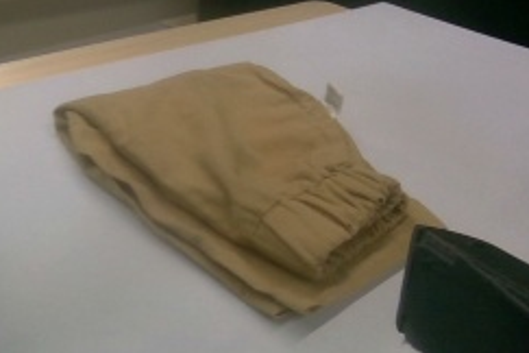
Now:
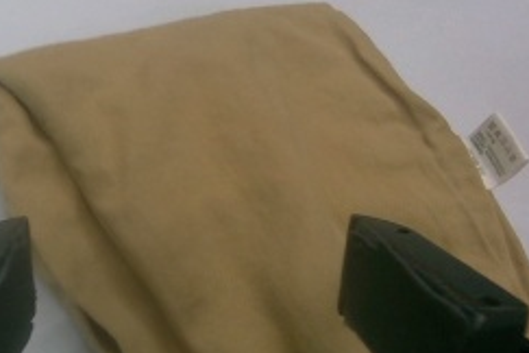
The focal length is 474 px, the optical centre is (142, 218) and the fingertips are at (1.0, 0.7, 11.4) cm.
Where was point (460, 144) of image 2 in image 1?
[319, 103]
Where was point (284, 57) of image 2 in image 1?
[219, 85]
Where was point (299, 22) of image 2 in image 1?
[229, 71]
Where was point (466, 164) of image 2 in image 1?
[323, 110]
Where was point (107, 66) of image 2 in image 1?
[122, 98]
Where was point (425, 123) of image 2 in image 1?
[300, 99]
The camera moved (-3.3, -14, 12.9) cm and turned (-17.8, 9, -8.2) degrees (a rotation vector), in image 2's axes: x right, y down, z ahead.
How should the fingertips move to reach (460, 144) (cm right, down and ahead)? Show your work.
In image 1: (319, 103)
Lens distortion: small
Without the rotation = (319, 103) rotated by (17.8, -9, 8.2) degrees = (281, -36)
Shift in y = -36 − 144 = -180 px
Pixels from centre = -36 − 218 = -254 px
Depth = (focal length × move down − pixels from centre × move ahead) / shift = (474 × (-14) − (-254) × 12.9) / (-180) = (-6636 − (-3276.6)) / (-180) = -3359.4 / (-180) = 18.7 cm
Right of the camera ≈ 12.7 cm
Down from the camera ≈ -2.9 cm
Offset = (right, down, depth) − fingertips = (12.7, -2.9, 18.7) − (1.0, 0.7, 11.4) = (11.7, -3.6, 7.3) cm
Between the fingers? no
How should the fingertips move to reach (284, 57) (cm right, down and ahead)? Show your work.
In image 1: (219, 85)
Lens distortion: small
Without the rotation = (219, 85) rotated by (17.8, -9, 8.2) degrees = (181, -81)
Shift in y = -81 − 57 = -138 px
Pixels from centre = -81 − 218 = -299 px
Depth = (focal length × move down − pixels from centre × move ahead) / shift = (474 × (-14) − (-299) × 12.9) / (-138) = (-6636 − (-3857.1)) / (-138) = -2778.9 / (-138) = 20.1 cm
Right of the camera = (x − centre x) × depth / focal length = (284 − 142) × 20.1 / 474 = 6.0 cm
Down from the camera = (y − centre y) × depth / focal length = (57 − 218) × 20.1 / 474 = -6.8 cm
Offset = (right, down, depth) − fingertips = (6.0, -6.8, 20.1) − (1.0, 0.7, 11.4) = (5.0, -7.5, 8.7) cm
Between the fingers? no
